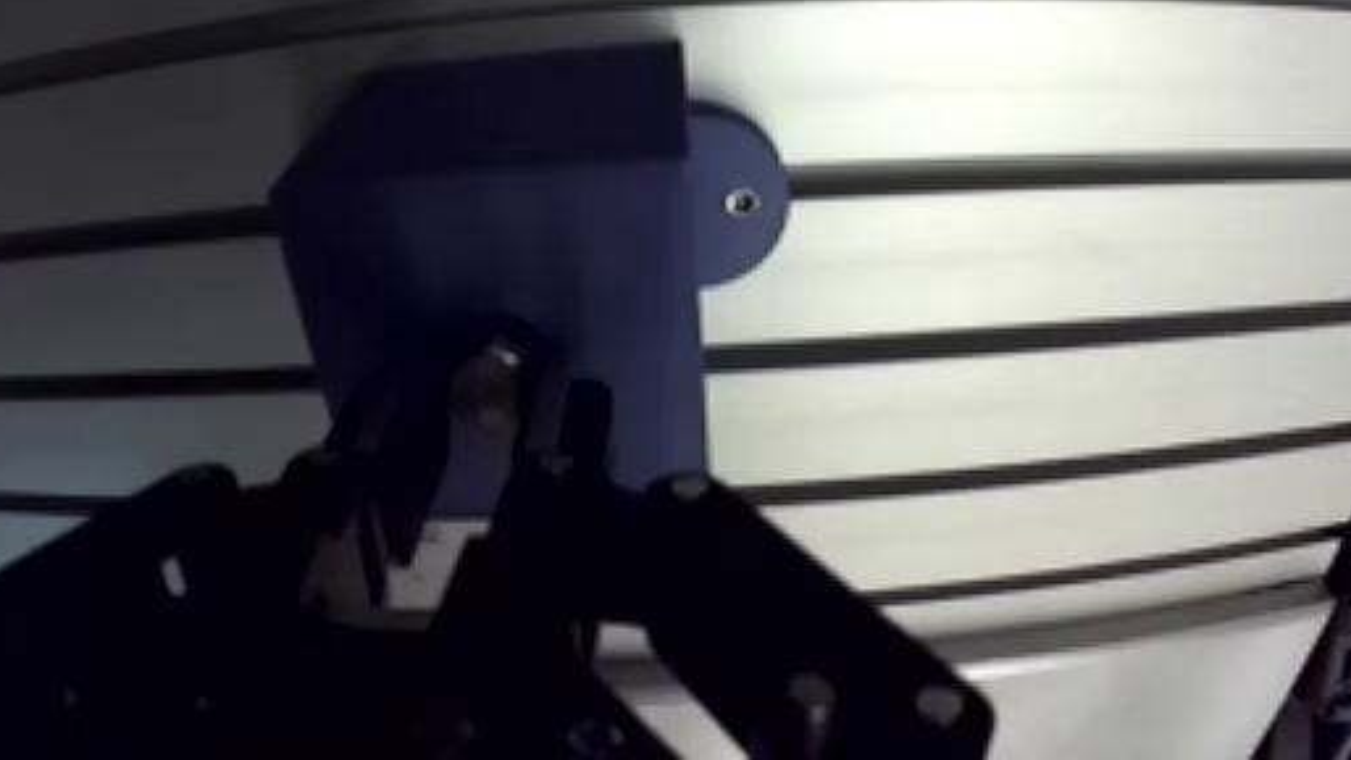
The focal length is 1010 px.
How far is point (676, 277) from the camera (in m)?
0.17
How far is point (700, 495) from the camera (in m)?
0.13
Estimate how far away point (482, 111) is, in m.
0.19
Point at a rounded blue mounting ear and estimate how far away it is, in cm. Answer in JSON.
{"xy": [737, 174], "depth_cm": 23.1}
